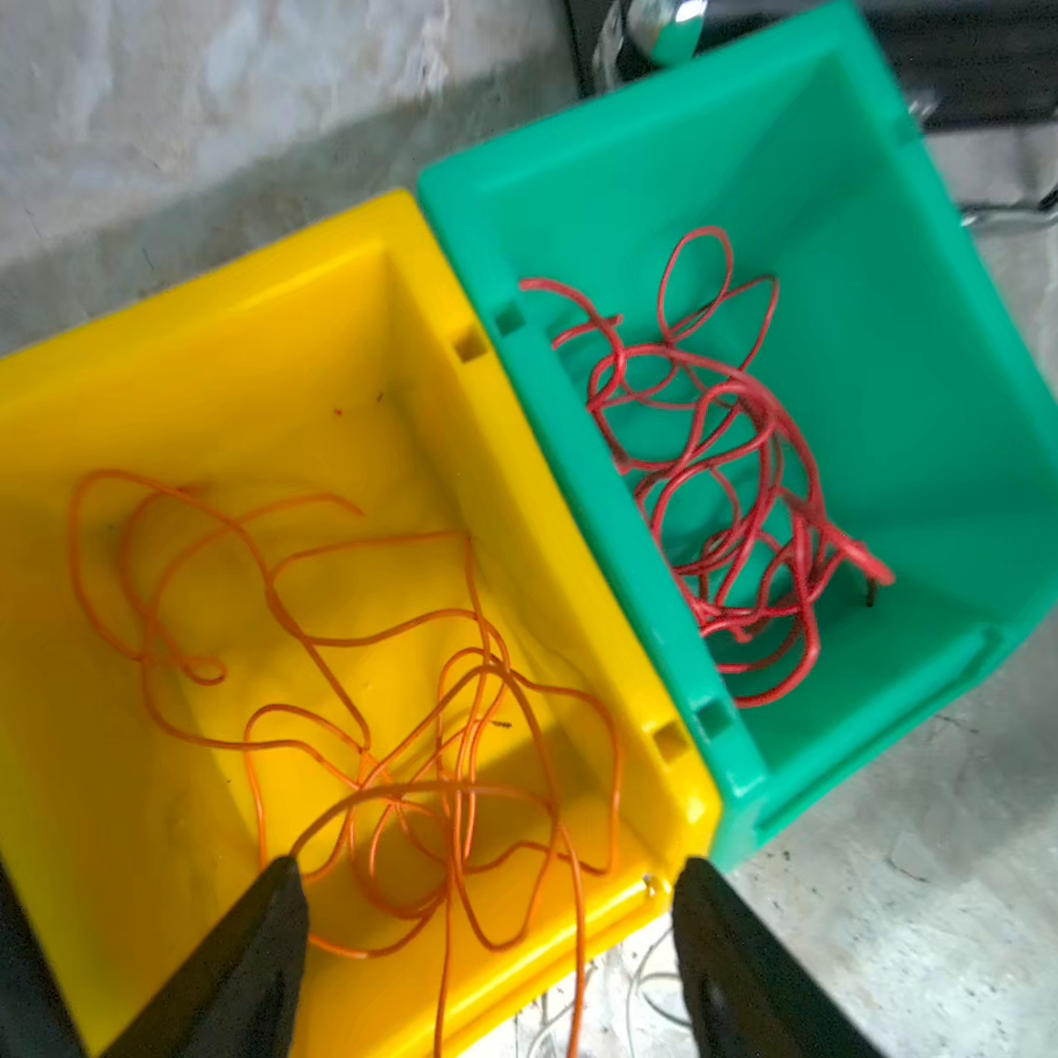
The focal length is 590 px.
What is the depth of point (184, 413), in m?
0.138
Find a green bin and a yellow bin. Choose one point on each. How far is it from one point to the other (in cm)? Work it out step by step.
Green bin: at (767, 141), depth ~ 16.8 cm
Yellow bin: at (309, 372), depth ~ 15.5 cm
Offset across the image ~ 14.2 cm
Depth offset = 16.8 - 15.5 = 1.3 cm
Distance = sqrt(offset across the image**2 + depth offset**2) = sqrt(14.2**2 + 1.3**2) = 14.3 cm
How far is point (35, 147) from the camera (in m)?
0.191
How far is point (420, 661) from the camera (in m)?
0.191
